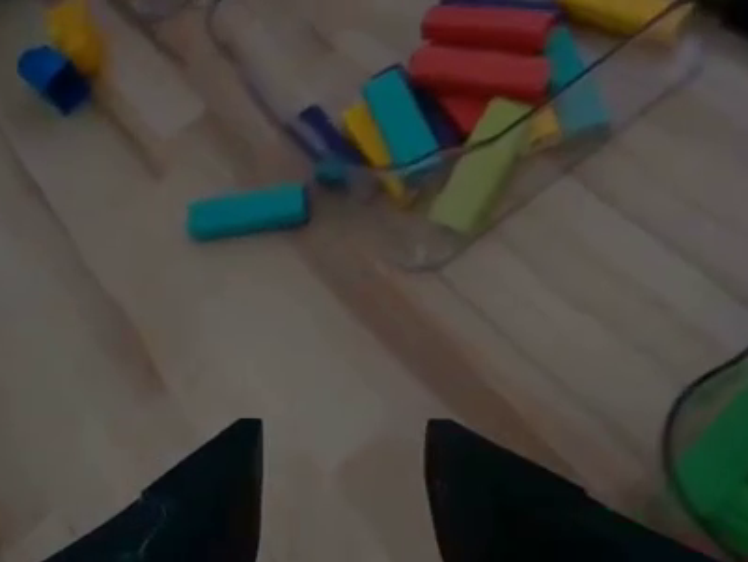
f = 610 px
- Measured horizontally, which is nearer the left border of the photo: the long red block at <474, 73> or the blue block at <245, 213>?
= the blue block
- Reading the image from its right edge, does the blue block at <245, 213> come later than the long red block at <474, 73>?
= yes
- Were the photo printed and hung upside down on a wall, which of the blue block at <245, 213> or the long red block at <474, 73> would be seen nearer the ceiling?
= the blue block
